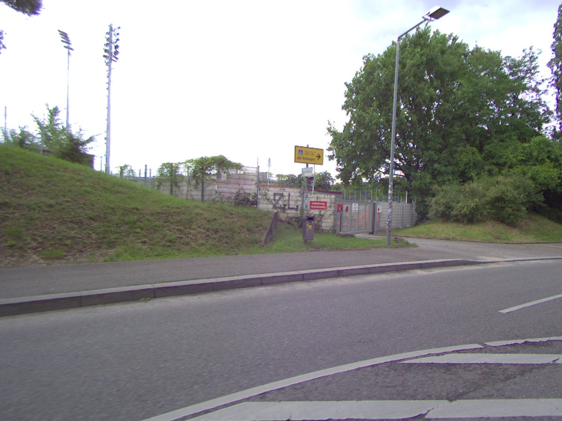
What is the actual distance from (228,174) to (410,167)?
64.5ft

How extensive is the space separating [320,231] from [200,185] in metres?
6.02

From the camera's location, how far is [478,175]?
24.7 meters

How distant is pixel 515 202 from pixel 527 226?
189 centimetres

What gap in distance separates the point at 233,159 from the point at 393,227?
42.5 ft

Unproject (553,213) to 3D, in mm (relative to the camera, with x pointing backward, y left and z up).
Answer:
(-23460, -19093, -178)

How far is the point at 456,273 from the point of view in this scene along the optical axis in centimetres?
877

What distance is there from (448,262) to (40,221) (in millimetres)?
11827

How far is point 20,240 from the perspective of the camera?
8856mm

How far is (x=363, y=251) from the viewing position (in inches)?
442

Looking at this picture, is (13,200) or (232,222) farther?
(232,222)

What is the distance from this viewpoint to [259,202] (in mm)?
15918

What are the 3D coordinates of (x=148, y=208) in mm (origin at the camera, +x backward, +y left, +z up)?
(-11777, 4441, 45)

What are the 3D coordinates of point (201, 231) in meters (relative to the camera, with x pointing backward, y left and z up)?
(-11.83, 2.70, -0.68)

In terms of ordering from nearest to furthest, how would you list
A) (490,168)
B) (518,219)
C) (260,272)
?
(260,272) → (518,219) → (490,168)

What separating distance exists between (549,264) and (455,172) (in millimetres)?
17466

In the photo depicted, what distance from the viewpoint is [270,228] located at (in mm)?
13841

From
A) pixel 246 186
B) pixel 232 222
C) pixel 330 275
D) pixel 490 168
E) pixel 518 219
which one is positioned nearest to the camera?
pixel 330 275

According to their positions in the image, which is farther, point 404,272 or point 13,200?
point 13,200

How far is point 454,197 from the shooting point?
2162cm

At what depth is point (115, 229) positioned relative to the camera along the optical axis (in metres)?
10.4

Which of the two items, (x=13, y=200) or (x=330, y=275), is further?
(x=13, y=200)

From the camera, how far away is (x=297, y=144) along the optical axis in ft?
41.5
